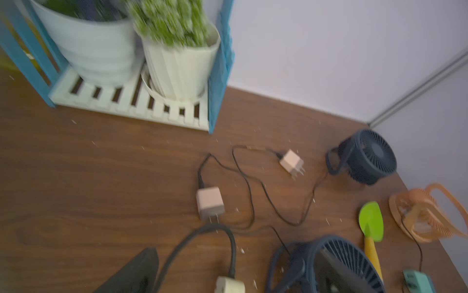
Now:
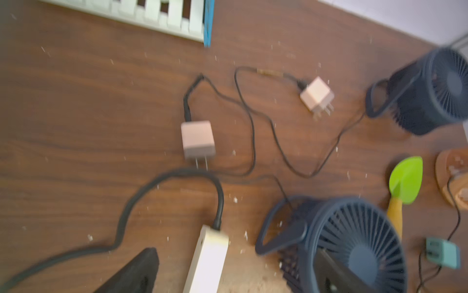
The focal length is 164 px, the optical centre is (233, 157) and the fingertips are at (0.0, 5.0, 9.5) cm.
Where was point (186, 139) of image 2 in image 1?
[202, 202]
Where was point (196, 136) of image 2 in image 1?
[209, 199]
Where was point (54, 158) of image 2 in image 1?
[93, 227]
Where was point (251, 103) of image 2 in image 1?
[245, 170]
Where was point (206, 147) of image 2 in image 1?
[218, 207]
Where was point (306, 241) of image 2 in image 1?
[306, 274]
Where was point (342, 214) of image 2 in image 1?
[327, 249]
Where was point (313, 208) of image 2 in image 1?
[306, 247]
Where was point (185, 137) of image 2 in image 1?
[201, 200]
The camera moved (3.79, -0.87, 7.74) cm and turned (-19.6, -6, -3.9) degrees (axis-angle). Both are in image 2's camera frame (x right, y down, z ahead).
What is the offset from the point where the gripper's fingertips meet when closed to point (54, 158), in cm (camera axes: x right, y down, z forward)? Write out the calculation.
Same point in image 1: (93, 227)
Lens distortion: small
With the camera's turn undone = (93, 227) rotated by (19.6, 6, 3.9) degrees = (126, 157)
Shift in x = 126 - 54 = 72 px
Pixels from centre = 126 - 233 = -107 px
Depth = (focal length × move right - pixels from centre × move ahead) / shift = (164 × 3.79 - (-107) × 7.74) / 72 = (621.56 - (-828.18)) / 72 = 1449.74 / 72 = 20.1 cm
Right of the camera = (x - centre x) × depth / focal length = (54 - 233) × 20.1 / 164 = -21.9 cm
Down from the camera = (y - centre y) × depth / focal length = (158 - 157) × 20.1 / 164 = 0.1 cm
From the fingertips = (right, down, depth) - fingertips = (-21.9, 0.1, 20.1) - (0.0, 5.0, 9.5) = (-21.9, -4.9, 10.6) cm
Between the fingers? no
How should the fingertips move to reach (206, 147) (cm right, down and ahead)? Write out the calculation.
Same point in image 1: (218, 207)
Lens distortion: small
With the camera's turn undone = (218, 207) rotated by (19.6, 6, 3.9) degrees = (234, 149)
Shift in x = 234 - 206 = 28 px
Pixels from centre = 234 - 233 = 1 px
Depth = (focal length × move right - pixels from centre × move ahead) / shift = (164 × 3.79 - 1 × 7.74) / 28 = (621.56 - 7.74) / 28 = 613.82 / 28 = 21.9 cm
Right of the camera = (x - centre x) × depth / focal length = (206 - 233) × 21.9 / 164 = -3.6 cm
Down from the camera = (y - centre y) × depth / focal length = (147 - 157) × 21.9 / 164 = -1.3 cm
From the fingertips = (right, down, depth) - fingertips = (-3.6, -1.3, 21.9) - (0.0, 5.0, 9.5) = (-3.6, -6.3, 12.4) cm
Between the fingers? no
